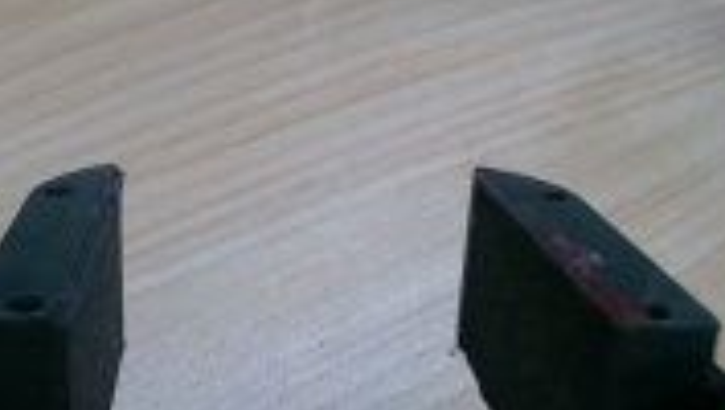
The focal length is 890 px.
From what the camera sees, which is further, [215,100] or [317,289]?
[215,100]

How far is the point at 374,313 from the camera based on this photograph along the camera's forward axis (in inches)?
6.06

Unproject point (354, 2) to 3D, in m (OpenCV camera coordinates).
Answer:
(-0.003, -0.049, 0.215)

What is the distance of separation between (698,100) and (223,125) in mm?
105

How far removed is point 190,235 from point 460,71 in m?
0.08

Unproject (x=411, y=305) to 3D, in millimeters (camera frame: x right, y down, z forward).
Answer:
(8, 17, 156)

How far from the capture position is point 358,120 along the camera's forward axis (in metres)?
0.19

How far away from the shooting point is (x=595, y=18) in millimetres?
226

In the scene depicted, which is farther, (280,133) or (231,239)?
(280,133)

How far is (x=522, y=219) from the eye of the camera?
0.302 feet

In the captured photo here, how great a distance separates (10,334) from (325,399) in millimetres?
79

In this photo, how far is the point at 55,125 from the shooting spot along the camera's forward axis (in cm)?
17.0

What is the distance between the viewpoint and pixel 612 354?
2.98 inches

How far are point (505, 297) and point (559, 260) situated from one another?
0.039 feet

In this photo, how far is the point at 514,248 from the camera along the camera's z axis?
93 millimetres

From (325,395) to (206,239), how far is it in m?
0.04

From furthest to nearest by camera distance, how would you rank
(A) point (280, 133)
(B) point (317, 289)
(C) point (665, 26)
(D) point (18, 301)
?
(C) point (665, 26)
(A) point (280, 133)
(B) point (317, 289)
(D) point (18, 301)

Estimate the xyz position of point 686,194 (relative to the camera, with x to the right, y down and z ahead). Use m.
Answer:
(0.062, -0.002, 0.187)

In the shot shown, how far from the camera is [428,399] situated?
14.4cm

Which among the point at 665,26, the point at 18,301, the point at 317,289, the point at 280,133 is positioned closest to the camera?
the point at 18,301

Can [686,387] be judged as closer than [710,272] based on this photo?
Yes

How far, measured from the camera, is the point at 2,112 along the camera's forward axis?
0.17m

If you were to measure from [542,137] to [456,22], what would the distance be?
0.132 feet
